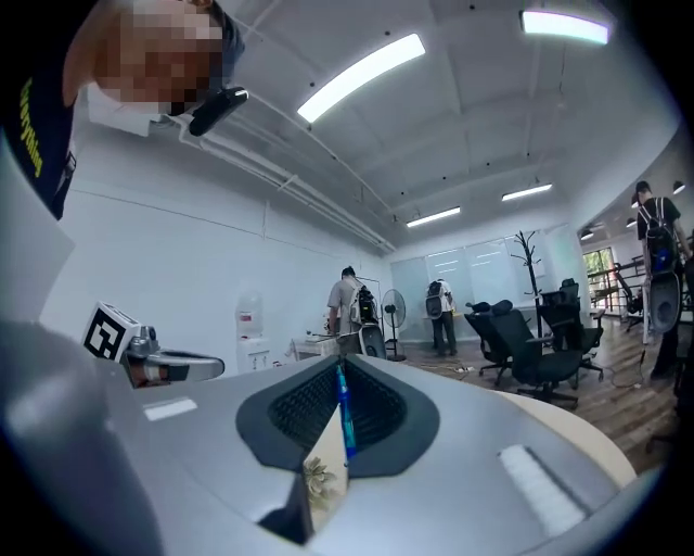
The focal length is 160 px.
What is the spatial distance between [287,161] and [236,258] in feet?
6.12

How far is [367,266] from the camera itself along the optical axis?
4193 millimetres

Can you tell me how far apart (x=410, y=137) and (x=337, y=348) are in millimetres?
3524

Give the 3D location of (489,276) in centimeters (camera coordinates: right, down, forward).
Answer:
(359.9, 2.9, 333.9)

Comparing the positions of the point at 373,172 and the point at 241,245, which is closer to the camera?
the point at 241,245

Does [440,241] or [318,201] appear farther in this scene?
[440,241]

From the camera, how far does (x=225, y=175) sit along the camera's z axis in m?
1.70

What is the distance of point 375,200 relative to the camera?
3962mm

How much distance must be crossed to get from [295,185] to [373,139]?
63.17 inches

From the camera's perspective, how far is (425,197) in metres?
3.49

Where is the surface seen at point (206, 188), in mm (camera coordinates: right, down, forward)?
(-1704, -1061, 1503)

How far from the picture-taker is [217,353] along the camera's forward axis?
1368mm

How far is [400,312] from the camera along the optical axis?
3.25 metres

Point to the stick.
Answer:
(344, 413)

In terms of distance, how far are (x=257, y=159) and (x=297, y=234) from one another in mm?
1275

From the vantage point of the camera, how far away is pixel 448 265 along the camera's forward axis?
4.01 meters

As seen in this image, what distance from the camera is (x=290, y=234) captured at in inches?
96.74
